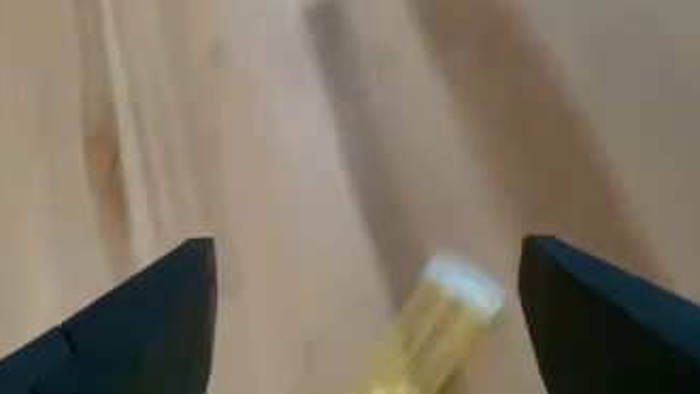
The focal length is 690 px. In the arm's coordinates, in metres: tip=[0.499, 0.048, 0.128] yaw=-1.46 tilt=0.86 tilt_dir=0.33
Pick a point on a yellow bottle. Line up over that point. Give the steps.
Yellow bottle: pixel (418, 356)
Where the gripper would land: (443, 381)
Offset right in the image ≈ -0.007 m
Offset up in the image ≈ 0.008 m
Image right, in the arm's axes = (cos(yaw), sin(yaw)) = (cos(-1.46), sin(-1.46)) = (0.111, -0.994)
Image up, in the arm's axes = (-sin(yaw), cos(yaw)) = (0.994, 0.111)
Move = offset right * image right + offset up * image up = -0.007 * (0.111, -0.994) + 0.008 * (0.994, 0.111) = (0.007, 0.008) m
Target = tip + move = (0.499, 0.048) + (0.007, 0.008) = (0.506, 0.056) m
Distance to move = sqrt(0.007^2 + 0.008^2) = 0.011 m
Lined up to begin with (within 0.02 m)? 0.011 < 0.02, so yes
